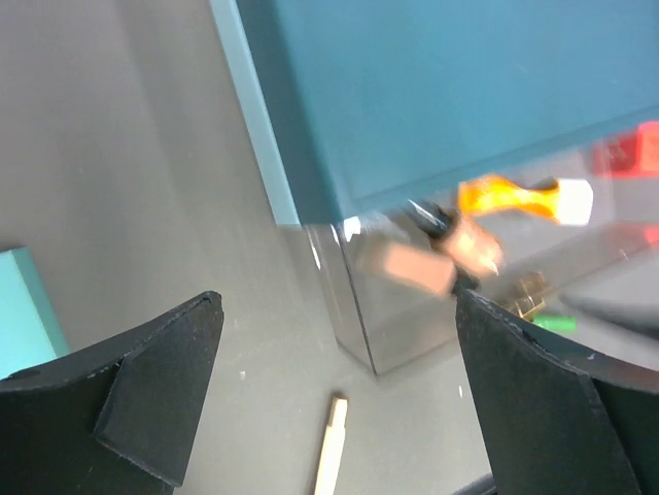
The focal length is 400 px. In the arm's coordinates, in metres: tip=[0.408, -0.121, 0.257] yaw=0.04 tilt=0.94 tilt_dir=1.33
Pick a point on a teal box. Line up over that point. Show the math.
Teal box: at (33, 340)
Going straight down, the gripper lands at: (250, 272)
Error right in the picture ≈ -0.163 m
Error up in the picture ≈ -0.048 m
Picture right, in the arm's axes = (cos(yaw), sin(yaw)) = (cos(0.04), sin(0.04)) = (0.999, 0.040)
Picture up, in the arm's axes = (-sin(yaw), cos(yaw)) = (-0.040, 0.999)
Move = error right × picture right + error up × picture up = -0.163 × (0.999, 0.040) + (-0.048) × (-0.040, 0.999) = (-0.161, -0.054) m
Goal = tip + move = (0.408, -0.121) + (-0.161, -0.054) = (0.247, -0.175) m
Length of the move = √((-0.161)² + (-0.054)²) = 0.170 m
Lined up before moving (within 0.02 m)? 0.170 ≥ 0.02, so no
